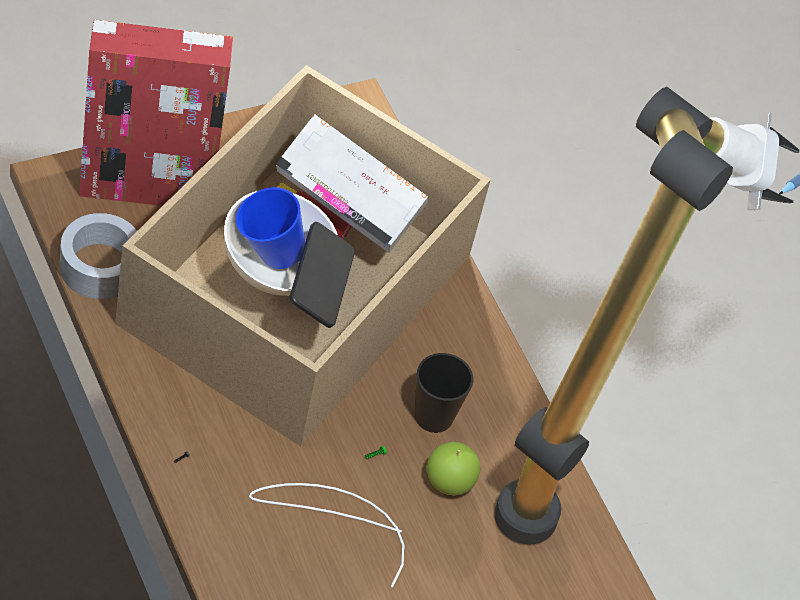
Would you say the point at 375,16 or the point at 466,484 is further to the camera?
the point at 375,16

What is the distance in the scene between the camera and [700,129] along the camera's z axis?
2.954 metres

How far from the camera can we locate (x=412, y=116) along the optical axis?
14.760ft

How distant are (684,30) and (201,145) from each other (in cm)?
165.1

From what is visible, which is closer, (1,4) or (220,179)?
(220,179)

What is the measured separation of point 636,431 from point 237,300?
1.051 metres

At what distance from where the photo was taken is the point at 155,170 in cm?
335.3

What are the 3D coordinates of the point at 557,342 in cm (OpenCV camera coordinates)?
(26.6, 7.2, 424.9)

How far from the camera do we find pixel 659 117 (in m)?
2.954

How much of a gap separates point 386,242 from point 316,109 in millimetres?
237

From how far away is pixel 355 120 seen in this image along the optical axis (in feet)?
11.070

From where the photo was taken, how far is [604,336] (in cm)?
291.0

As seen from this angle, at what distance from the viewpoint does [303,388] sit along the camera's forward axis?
3.123m

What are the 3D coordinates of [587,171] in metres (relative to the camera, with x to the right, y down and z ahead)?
(0.335, -0.229, 4.482)

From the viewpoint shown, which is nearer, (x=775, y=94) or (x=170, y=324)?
(x=170, y=324)

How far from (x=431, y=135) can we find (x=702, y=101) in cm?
52.6

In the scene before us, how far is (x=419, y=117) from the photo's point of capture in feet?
14.763
